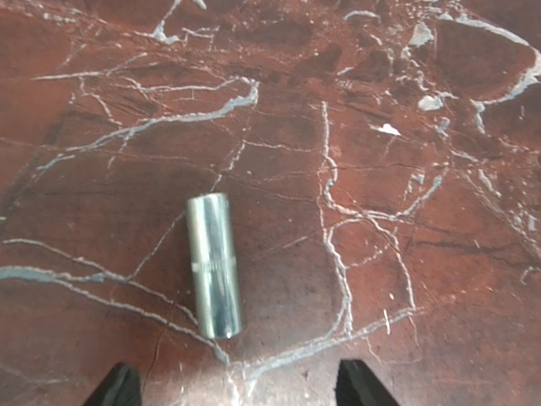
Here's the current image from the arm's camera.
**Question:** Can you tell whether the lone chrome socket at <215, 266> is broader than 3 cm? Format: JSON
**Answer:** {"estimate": false}

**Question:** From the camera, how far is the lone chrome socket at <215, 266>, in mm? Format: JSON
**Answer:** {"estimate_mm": 132}

